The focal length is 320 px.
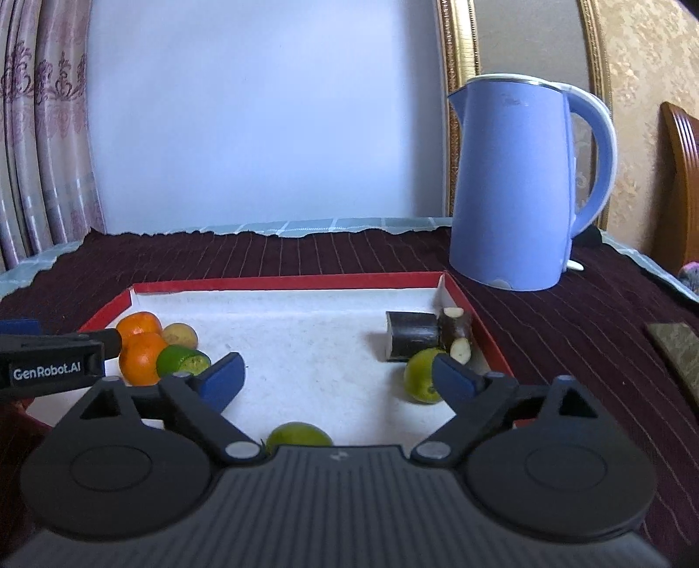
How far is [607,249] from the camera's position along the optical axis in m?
0.389

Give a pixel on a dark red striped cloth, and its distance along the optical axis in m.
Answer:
(589, 327), 0.231 m

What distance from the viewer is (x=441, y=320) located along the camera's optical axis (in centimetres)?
21.0

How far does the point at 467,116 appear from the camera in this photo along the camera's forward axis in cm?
31.3

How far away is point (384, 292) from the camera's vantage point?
286mm

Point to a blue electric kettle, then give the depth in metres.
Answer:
[520,183], 0.283 metres

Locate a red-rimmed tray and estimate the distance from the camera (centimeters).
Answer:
(283, 281), 28.9 centimeters

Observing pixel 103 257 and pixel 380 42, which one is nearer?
pixel 103 257

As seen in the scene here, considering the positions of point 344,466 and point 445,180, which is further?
point 445,180

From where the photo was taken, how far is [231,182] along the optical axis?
856 mm

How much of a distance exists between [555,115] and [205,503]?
384 mm

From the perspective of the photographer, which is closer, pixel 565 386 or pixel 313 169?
pixel 565 386

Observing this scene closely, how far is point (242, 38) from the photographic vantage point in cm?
68.0

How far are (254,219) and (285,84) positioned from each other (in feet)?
1.252

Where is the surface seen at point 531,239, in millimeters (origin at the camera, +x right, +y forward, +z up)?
(202, 296, 39)

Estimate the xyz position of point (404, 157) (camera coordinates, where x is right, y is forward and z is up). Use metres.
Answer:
(0.161, 0.739, 0.289)

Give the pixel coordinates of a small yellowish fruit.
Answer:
(180, 335)

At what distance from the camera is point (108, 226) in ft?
3.343

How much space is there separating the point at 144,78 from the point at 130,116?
13.8 centimetres

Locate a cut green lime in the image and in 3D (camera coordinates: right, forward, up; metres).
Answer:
[181, 359], at (-0.103, 0.192, -0.055)

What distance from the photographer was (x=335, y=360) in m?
0.230

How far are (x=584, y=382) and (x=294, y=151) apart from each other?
0.785m
